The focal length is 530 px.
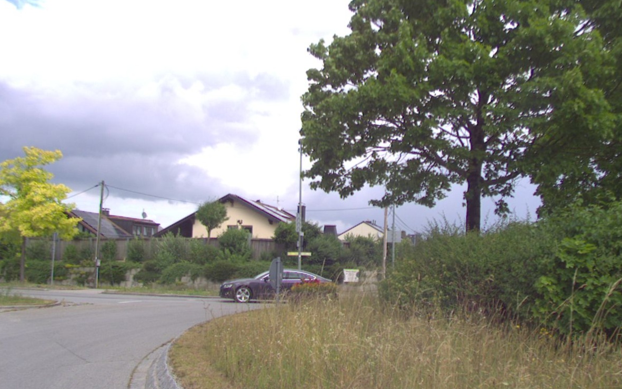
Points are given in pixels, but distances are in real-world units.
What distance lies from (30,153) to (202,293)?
1198cm

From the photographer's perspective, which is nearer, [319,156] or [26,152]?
[319,156]

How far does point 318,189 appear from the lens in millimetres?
12169

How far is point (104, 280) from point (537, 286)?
101 feet

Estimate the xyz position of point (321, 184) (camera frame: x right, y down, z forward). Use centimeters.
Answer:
(24, -20, 1160)

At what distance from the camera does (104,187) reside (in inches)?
1327

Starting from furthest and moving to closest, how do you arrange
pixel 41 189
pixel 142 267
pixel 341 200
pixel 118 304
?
pixel 142 267 > pixel 41 189 > pixel 118 304 > pixel 341 200

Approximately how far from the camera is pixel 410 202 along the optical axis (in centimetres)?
1231

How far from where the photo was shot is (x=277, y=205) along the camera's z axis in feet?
195

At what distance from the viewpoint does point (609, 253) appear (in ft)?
19.0

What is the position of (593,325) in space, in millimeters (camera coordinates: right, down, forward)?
(3120, 1397, 5645)

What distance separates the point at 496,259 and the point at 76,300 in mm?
20603

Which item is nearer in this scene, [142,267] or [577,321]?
[577,321]

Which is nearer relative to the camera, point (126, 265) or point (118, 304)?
point (118, 304)

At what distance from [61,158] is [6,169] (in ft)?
9.03

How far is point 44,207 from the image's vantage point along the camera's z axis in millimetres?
27589

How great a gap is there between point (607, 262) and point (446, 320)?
2.42 m

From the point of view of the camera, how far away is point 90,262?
35619 mm

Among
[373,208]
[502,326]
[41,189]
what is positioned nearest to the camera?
[502,326]

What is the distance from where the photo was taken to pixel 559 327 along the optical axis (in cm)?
587

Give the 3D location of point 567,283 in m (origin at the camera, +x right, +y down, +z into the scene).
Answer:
(2.95, 1.00, 5.92)

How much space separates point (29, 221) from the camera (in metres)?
26.4

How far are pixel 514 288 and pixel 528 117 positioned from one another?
3.03 metres
